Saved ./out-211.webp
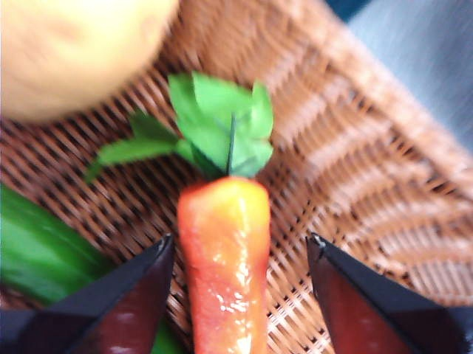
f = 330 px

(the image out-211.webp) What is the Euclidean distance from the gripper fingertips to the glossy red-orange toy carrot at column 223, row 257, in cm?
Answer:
1.0 cm.
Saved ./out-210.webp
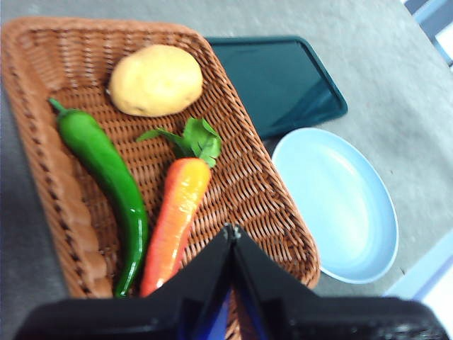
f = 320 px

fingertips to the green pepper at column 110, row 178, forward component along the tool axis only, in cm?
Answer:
12.5 cm.
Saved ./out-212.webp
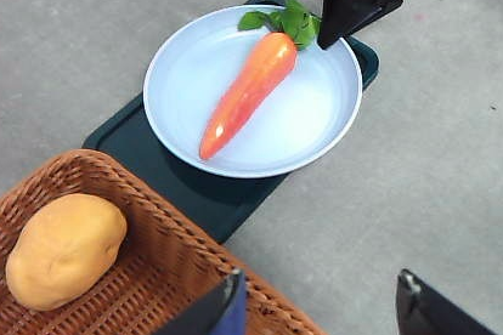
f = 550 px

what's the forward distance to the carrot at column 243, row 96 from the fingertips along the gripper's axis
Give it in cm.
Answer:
38.0 cm.
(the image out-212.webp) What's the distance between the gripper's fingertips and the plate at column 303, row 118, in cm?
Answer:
40.0 cm.
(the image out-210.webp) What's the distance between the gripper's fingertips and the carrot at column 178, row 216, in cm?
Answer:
14.0 cm.
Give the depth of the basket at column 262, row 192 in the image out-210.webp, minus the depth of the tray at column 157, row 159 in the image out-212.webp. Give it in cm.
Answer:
-18.7 cm.
